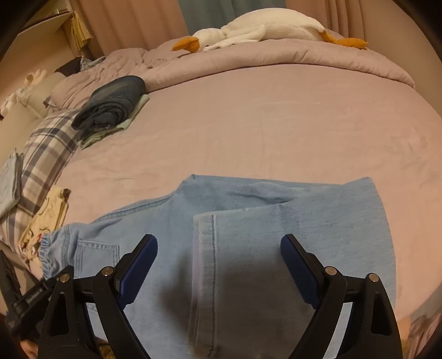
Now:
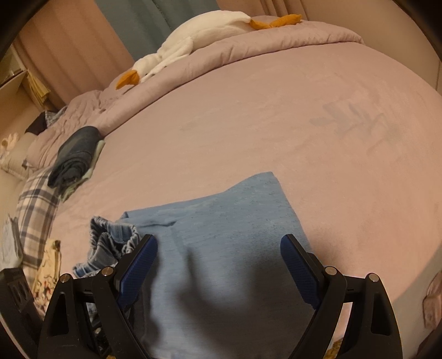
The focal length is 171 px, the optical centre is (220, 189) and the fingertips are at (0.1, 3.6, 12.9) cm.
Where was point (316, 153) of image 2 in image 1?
[389, 175]
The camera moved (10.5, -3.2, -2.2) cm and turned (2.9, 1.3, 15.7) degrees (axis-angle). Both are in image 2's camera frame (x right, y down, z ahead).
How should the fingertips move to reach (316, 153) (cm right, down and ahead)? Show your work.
In image 1: (389, 175)
Lens distortion: too large to triangulate
Depth ≈ 17.7 cm
Right of the camera ≈ 11.5 cm
Down from the camera ≈ -4.2 cm
Offset = (right, down, depth) − fingertips = (11.5, -4.2, 17.7) − (0.1, 3.6, 12.9) = (11.4, -7.8, 4.8) cm
Between the fingers? no
